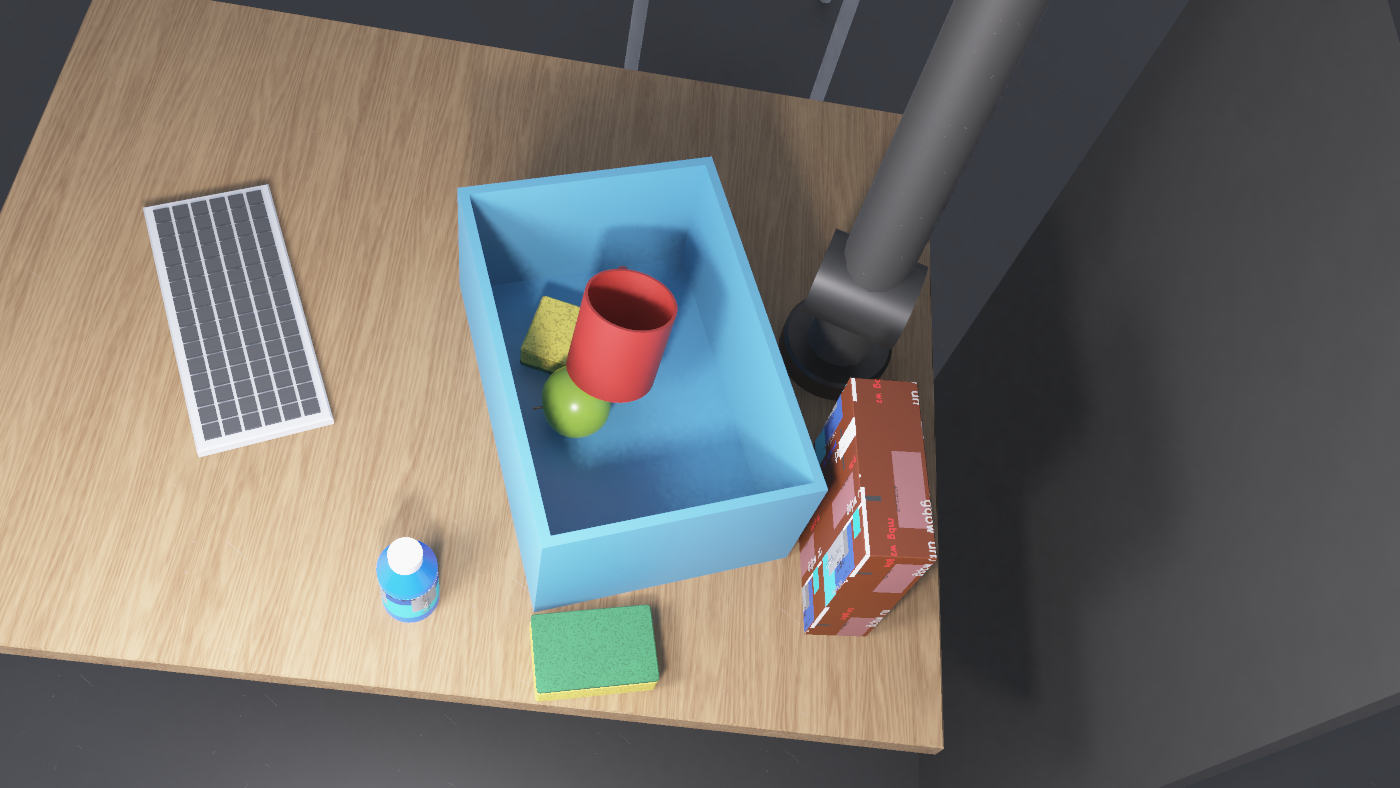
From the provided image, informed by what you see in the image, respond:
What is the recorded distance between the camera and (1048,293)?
1.678m

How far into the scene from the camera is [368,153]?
139.6 centimetres

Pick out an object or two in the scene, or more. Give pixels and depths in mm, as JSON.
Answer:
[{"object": "keyboard", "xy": [236, 320], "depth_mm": 1254}, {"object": "mug", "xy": [614, 349], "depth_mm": 1154}]

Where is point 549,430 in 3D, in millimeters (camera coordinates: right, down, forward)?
(-155, 38, 1264)

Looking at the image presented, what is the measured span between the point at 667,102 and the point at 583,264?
0.915 feet

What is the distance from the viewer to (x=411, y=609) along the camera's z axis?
1117mm

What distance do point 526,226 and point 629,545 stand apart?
1.220 ft

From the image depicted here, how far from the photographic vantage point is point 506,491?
4.028 feet

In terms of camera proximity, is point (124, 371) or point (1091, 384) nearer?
point (124, 371)

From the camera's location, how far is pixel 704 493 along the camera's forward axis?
125.8 cm

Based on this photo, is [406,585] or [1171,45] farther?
[1171,45]

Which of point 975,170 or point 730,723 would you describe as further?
point 975,170

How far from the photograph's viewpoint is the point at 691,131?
58.55 inches

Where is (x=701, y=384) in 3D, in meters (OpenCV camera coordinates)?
(0.002, -0.010, 1.318)

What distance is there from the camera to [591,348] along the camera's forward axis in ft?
3.824

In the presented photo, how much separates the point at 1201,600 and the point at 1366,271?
1.166ft

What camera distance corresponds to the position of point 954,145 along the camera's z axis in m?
1.065

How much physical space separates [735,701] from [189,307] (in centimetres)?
67.8
